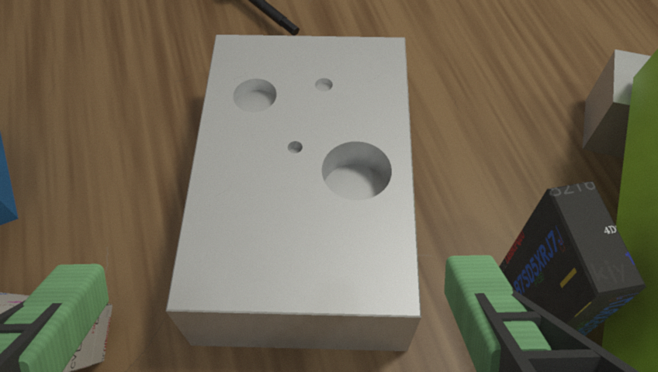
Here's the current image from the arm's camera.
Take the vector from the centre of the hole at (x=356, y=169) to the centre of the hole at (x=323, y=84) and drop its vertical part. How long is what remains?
44 millimetres
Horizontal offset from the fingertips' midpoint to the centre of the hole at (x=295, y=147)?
82 millimetres
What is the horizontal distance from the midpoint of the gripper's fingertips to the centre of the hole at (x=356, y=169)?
75 millimetres
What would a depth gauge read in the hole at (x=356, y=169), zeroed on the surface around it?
16 millimetres
